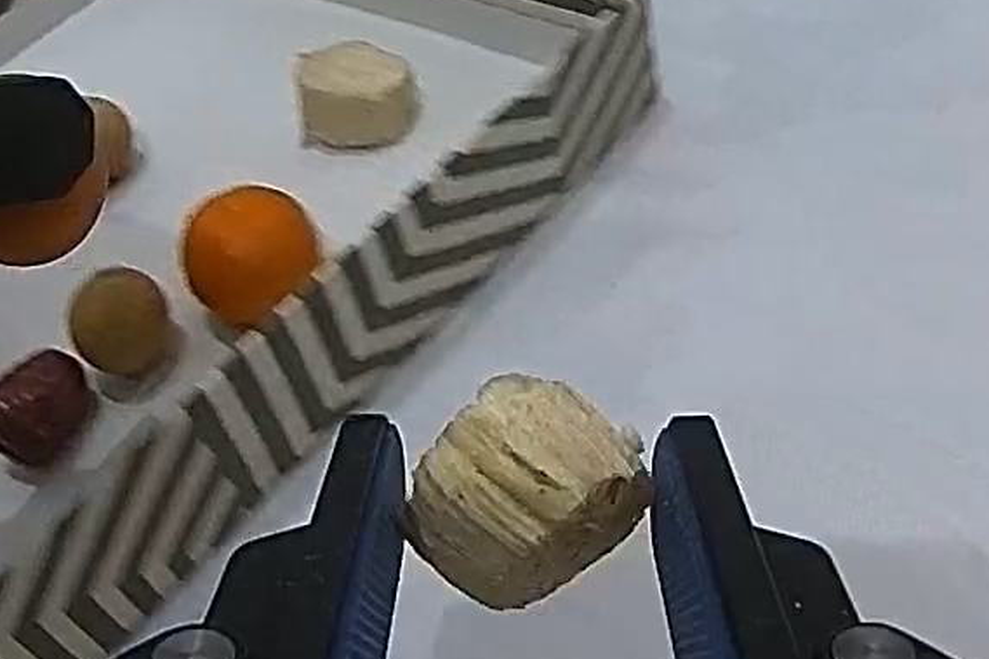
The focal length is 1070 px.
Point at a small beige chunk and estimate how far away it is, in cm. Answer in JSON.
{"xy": [532, 480], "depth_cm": 10.8}
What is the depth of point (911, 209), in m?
0.233
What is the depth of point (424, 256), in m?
0.218
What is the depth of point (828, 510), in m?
0.184
